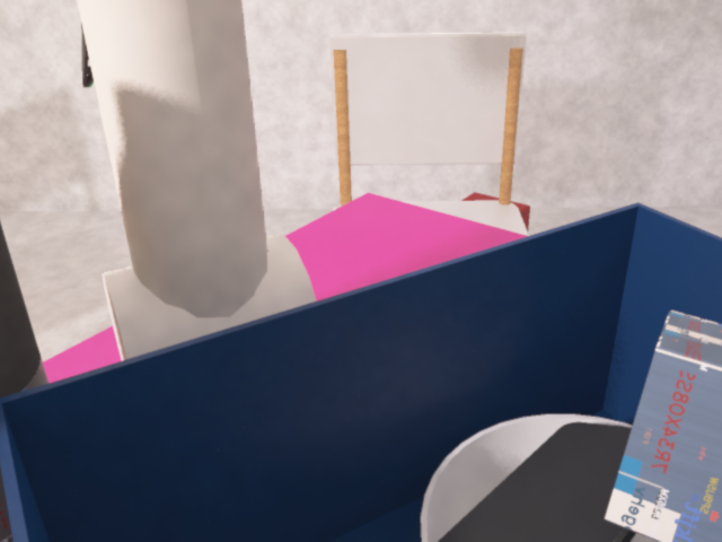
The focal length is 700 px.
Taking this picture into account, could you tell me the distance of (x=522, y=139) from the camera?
2644 millimetres

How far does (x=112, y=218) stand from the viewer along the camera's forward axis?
2787mm

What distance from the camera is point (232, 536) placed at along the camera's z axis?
1.265ft

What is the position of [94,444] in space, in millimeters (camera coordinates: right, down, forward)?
(-119, 77, 319)

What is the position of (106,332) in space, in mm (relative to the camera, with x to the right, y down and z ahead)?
(-230, 56, 646)

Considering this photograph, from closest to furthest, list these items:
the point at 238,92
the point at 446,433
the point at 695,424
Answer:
the point at 695,424, the point at 238,92, the point at 446,433

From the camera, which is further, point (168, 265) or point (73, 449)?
point (168, 265)

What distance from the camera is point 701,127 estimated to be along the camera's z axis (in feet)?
8.504

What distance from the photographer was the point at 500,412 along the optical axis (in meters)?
0.462

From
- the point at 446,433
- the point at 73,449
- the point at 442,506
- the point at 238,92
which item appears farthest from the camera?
the point at 446,433

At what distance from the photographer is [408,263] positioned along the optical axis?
74.6 centimetres

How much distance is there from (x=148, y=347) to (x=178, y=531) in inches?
3.81

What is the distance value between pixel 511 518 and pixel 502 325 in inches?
5.10

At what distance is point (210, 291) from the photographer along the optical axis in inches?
15.35

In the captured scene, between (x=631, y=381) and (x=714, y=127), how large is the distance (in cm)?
246.4

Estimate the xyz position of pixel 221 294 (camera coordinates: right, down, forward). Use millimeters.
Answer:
(-77, 13, 392)

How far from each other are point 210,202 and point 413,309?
0.400 feet

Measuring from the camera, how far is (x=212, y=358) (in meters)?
0.331

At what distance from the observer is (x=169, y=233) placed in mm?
371

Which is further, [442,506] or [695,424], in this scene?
[442,506]

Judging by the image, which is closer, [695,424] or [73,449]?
[695,424]

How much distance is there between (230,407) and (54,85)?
8.575 feet

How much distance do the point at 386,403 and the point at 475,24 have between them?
7.505 ft
